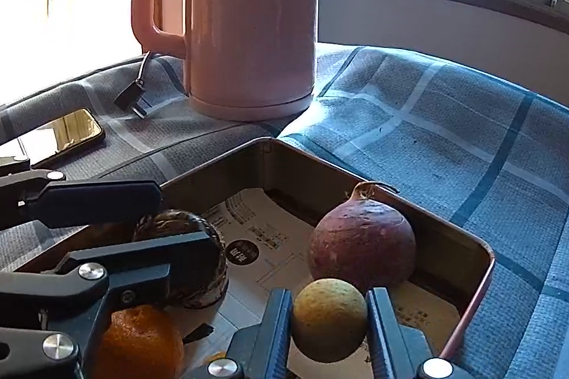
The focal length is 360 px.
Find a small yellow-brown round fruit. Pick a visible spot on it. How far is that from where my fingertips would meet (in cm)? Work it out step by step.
Where the fingertips would meet: at (328, 304), depth ≈ 12.9 cm
Small yellow-brown round fruit: at (330, 321), depth ≈ 10.3 cm
Ahead = object depth - fingertip depth = 10.3 - 12.9 = -2.6 cm
Right of the fingertips ≈ 0.1 cm
Down from the fingertips ≈ -0.2 cm
Distance = sqrt(ahead^2 + right^2 + down^2) = sqrt((-2.6)^2 + 0.1^2 + (-0.2)^2) = 2.6 cm
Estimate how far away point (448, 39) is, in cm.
118.1
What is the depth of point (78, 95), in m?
0.317
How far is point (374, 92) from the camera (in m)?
0.367
